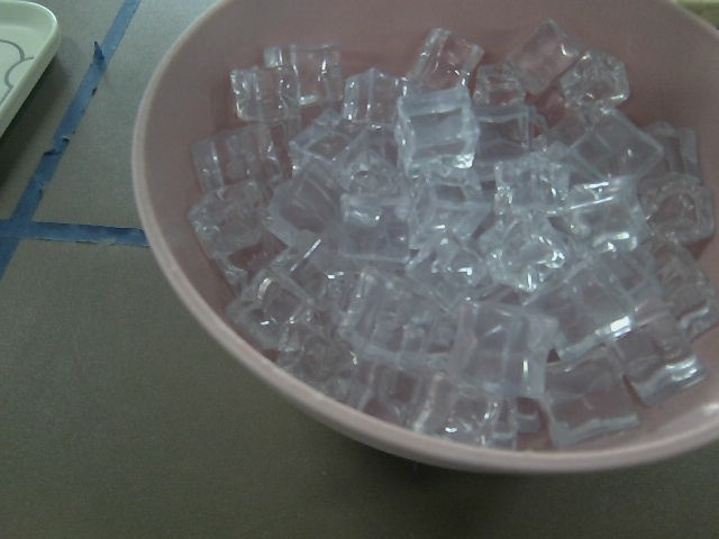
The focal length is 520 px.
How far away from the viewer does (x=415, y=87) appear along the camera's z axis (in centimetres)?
21.1

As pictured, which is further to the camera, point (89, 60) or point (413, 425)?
point (89, 60)

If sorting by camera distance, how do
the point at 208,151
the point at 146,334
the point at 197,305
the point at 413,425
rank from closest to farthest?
the point at 197,305
the point at 413,425
the point at 208,151
the point at 146,334

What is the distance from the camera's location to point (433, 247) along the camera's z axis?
0.576 feet

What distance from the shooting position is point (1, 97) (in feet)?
0.94

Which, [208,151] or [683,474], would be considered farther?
[683,474]

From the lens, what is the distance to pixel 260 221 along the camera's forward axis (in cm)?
17.3

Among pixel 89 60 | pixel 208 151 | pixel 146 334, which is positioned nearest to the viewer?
pixel 208 151

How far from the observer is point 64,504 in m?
0.18

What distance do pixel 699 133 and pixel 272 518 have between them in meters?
0.20

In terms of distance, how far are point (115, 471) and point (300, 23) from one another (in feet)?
0.59

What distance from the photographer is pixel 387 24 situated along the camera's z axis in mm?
212

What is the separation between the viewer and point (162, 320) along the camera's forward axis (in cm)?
22.0

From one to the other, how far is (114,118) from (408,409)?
0.763ft

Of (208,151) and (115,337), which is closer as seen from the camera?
(208,151)

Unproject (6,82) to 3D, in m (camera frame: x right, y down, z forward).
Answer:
(-0.199, -0.107, 0.292)

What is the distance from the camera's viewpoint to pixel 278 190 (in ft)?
0.58

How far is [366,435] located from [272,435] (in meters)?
0.10

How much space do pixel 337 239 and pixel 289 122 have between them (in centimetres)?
5.0

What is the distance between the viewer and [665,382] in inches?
5.96

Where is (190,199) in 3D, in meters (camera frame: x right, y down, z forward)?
(-0.053, -0.023, 0.165)

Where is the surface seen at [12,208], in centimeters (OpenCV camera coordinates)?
(-16.5, -3.1, 24.8)

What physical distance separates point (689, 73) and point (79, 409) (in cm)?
25.9
